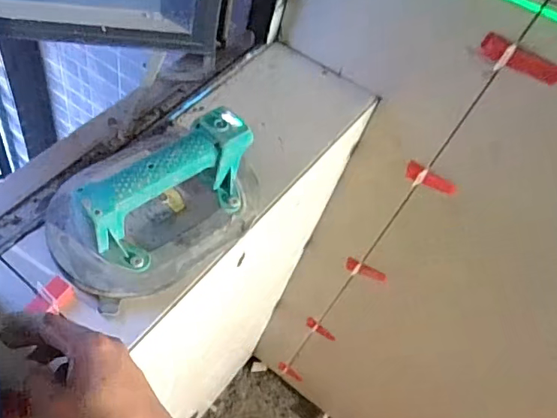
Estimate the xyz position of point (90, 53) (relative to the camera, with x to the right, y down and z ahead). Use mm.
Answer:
(-420, -346, 1050)

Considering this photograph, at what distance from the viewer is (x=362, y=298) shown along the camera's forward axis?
4.332 ft

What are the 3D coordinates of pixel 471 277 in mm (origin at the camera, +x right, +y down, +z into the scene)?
(387, 141, 1139)

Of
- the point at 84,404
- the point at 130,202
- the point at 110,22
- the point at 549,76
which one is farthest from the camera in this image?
the point at 110,22

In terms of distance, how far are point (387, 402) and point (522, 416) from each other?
331 mm

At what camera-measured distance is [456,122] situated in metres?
0.696

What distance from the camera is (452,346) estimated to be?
128.4 cm

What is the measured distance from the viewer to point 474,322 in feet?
3.997

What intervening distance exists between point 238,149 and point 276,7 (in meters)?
0.282

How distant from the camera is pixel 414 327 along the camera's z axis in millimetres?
1309

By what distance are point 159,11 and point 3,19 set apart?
0.754 feet

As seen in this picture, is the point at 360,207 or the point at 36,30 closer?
the point at 36,30

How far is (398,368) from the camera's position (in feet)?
4.558

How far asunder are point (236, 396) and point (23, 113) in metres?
1.007

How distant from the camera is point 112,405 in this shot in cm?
31.4

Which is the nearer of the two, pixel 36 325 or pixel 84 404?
pixel 84 404

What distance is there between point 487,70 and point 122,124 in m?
0.441

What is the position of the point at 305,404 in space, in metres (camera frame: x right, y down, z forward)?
(0.062, 0.563, 1.486)

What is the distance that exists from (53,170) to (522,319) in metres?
0.974

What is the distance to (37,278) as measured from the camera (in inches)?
17.72

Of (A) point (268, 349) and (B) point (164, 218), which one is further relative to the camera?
(A) point (268, 349)

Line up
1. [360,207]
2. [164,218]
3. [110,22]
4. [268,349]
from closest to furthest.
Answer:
1. [164,218]
2. [110,22]
3. [360,207]
4. [268,349]

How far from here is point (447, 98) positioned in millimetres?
696
